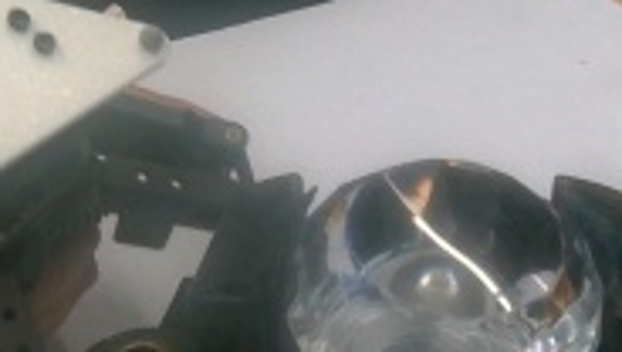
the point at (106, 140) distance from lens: 0.219 m
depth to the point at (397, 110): 0.431 m
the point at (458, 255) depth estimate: 0.081 m
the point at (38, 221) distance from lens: 0.199 m
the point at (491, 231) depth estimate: 0.083 m
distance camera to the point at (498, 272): 0.079 m
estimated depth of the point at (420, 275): 0.080 m
